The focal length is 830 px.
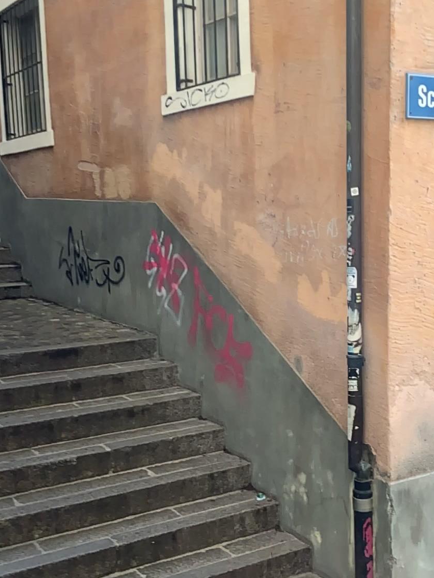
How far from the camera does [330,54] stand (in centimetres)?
431

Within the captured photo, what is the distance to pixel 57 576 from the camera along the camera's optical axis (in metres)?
4.19

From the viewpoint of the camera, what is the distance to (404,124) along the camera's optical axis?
4.08 m

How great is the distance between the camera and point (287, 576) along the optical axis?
178 inches

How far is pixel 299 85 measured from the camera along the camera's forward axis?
179 inches

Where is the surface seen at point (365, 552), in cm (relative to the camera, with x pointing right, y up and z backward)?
(77, -137, -420)

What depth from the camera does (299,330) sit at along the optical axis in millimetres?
4663

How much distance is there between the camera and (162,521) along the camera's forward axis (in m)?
4.68

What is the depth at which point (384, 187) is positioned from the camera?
405 centimetres

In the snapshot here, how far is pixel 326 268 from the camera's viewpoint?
4.44m
